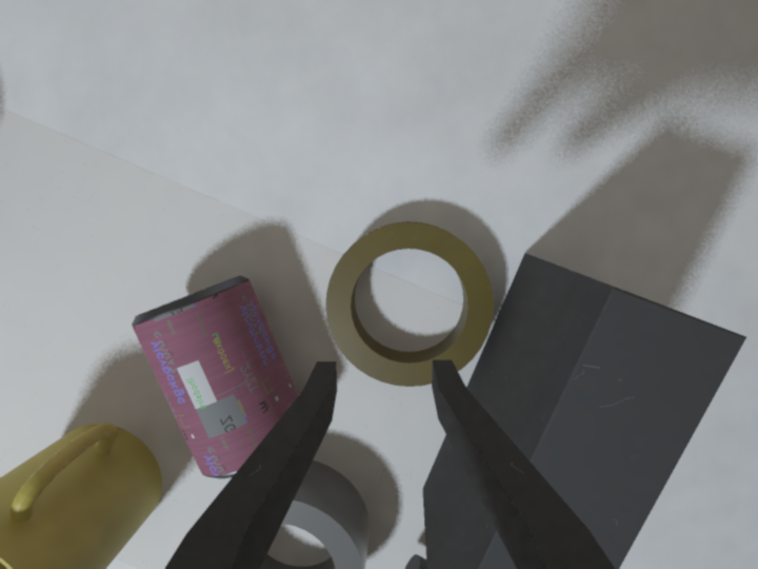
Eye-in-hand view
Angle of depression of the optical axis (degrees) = 80
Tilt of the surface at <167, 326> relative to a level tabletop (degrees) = 1
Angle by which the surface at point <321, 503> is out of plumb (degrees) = 0
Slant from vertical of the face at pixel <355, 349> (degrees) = 90
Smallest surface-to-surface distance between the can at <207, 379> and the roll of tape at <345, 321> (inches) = 1.4
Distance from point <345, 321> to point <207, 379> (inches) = 3.6
